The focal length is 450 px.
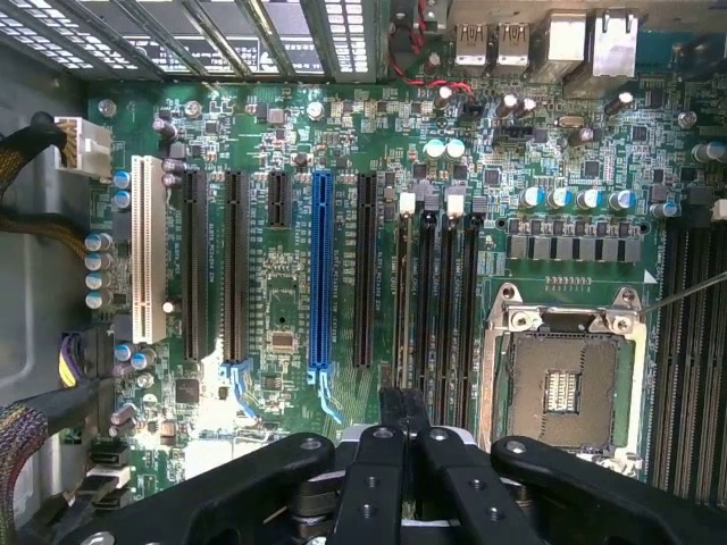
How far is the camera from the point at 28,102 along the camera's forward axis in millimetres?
186

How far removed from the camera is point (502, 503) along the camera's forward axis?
0.079 m

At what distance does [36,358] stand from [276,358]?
10.4 centimetres

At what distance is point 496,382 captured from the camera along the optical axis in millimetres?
212

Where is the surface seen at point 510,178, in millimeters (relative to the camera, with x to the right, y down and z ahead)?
(68, -46, 206)

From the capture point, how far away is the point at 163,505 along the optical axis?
0.079 m

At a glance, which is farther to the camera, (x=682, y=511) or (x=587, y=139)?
(x=587, y=139)

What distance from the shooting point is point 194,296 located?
8.09 inches

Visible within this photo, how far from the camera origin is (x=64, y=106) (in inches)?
7.96

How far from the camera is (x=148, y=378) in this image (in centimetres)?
21.7

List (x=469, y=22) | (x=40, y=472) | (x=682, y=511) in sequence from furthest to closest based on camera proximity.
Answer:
(x=40, y=472) > (x=469, y=22) > (x=682, y=511)

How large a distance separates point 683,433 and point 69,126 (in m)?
0.308

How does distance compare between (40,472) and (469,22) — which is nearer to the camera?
(469,22)

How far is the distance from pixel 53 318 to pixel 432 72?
204 mm

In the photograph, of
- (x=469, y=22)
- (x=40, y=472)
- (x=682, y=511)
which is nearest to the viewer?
(x=682, y=511)

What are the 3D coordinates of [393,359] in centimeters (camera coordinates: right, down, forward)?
(1.5, 3.9, 21.3)

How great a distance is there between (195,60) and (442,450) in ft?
0.594

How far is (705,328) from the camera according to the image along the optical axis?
0.208 metres

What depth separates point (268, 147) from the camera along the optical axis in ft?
0.685

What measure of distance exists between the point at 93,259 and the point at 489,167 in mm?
189

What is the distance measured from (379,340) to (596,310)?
10.2cm

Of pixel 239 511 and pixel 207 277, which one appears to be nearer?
pixel 239 511

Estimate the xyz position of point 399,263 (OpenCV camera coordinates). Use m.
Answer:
(0.017, -0.006, 0.210)
